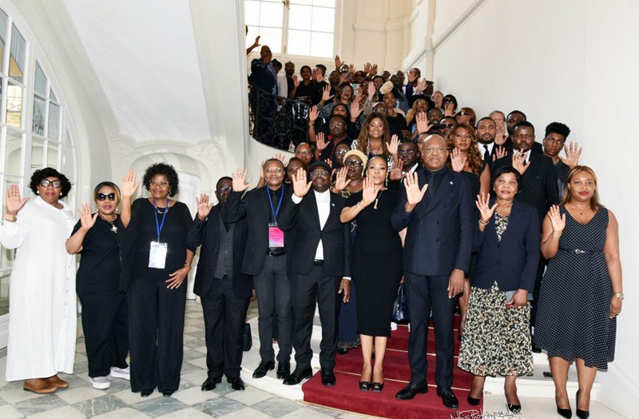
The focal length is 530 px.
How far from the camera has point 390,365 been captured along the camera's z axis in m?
4.33

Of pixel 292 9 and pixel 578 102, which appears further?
pixel 292 9

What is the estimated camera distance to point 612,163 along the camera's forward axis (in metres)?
4.27

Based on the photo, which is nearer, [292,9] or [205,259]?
[205,259]

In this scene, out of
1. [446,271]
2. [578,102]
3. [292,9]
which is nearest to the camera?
[446,271]

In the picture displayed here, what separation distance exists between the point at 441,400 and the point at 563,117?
11.1 feet

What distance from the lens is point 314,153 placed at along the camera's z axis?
6.14 metres

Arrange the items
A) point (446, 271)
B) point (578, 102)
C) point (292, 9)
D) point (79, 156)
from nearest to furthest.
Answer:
point (446, 271) < point (578, 102) < point (79, 156) < point (292, 9)

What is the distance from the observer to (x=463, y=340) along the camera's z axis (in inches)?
148

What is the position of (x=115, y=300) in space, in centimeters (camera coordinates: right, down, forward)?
(-163, 72, 420)

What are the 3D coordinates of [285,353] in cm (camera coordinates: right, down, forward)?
(-27, 116, 423)

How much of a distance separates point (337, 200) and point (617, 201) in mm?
2253

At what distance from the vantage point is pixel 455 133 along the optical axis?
4.54m

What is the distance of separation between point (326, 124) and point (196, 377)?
3.50 metres

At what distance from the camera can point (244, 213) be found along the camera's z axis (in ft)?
13.5

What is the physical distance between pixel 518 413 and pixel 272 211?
2.32 metres

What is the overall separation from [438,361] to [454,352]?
3.40 ft

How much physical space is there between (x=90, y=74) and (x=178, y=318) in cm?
371

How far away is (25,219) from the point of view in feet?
13.1

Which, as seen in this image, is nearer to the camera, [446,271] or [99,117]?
[446,271]

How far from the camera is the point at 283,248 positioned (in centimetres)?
410

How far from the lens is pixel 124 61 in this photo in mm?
6047

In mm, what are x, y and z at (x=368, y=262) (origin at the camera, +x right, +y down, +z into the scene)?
(357, 386, 3828)
